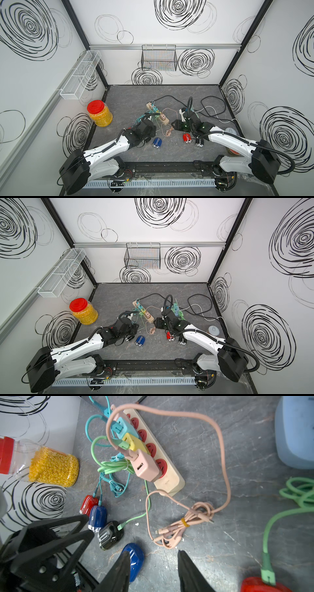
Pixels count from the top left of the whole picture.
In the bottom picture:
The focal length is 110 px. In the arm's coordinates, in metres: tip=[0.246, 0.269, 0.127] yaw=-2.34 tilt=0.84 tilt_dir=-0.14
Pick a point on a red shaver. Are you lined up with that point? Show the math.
Red shaver: at (88, 504)
Going straight down, the gripper lands at: (191, 536)
Error right in the picture ≈ -0.303 m
Error up in the picture ≈ 0.061 m
Picture right, in the arm's axes = (cos(yaw), sin(yaw)) = (cos(-2.34), sin(-2.34)) = (-0.696, -0.718)
Picture up, in the arm's axes = (-sin(yaw), cos(yaw)) = (0.718, -0.696)
Move = error right × picture right + error up × picture up = -0.303 × (-0.696, -0.718) + 0.061 × (0.718, -0.696) = (0.255, 0.175) m
Target = tip + move = (0.246, 0.269) + (0.255, 0.175) = (0.501, 0.444) m
Distance to move = √(0.255² + 0.175²) = 0.309 m
Lined up (within 0.02 m)? 0.309 ≥ 0.02, so no
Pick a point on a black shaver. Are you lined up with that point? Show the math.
Black shaver: at (110, 535)
Going straight down, the gripper lands at: (191, 536)
Error right in the picture ≈ -0.186 m
Error up in the picture ≈ -0.012 m
Picture right, in the arm's axes = (cos(yaw), sin(yaw)) = (cos(-2.34), sin(-2.34)) = (-0.696, -0.718)
Picture up, in the arm's axes = (-sin(yaw), cos(yaw)) = (0.718, -0.696)
Move = error right × picture right + error up × picture up = -0.186 × (-0.696, -0.718) + (-0.012) × (0.718, -0.696) = (0.121, 0.142) m
Target = tip + move = (0.246, 0.269) + (0.121, 0.142) = (0.367, 0.411) m
Distance to move = √(0.121² + 0.142²) = 0.187 m
Lined up (within 0.02 m)? 0.187 ≥ 0.02, so no
